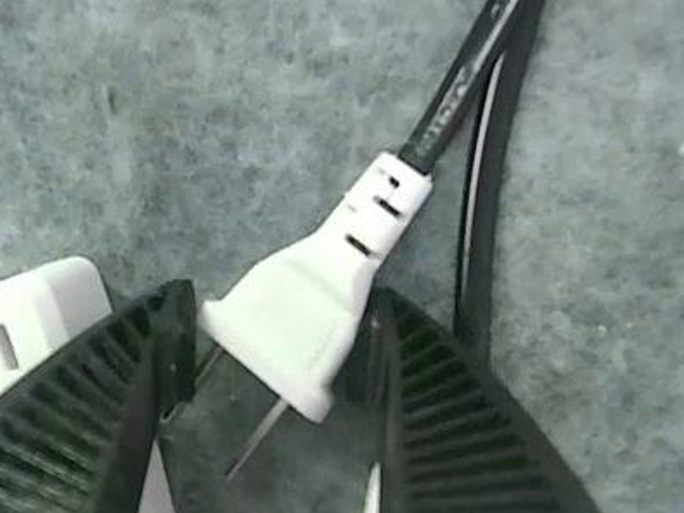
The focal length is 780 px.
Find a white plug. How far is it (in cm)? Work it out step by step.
Pixel: (288, 321)
Edge pixels: (254, 372), (422, 174)
Size in pixels = sqrt((422 - 254)**2 + (372 - 174)**2) = 260 px
Real size ~ 3.8 cm
Depth = focal length * real size / size in pixels = 780 * 3.8 / 260 = 11.4 cm
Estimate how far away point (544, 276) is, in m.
0.12
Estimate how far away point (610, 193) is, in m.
0.11
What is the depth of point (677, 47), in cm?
11.1
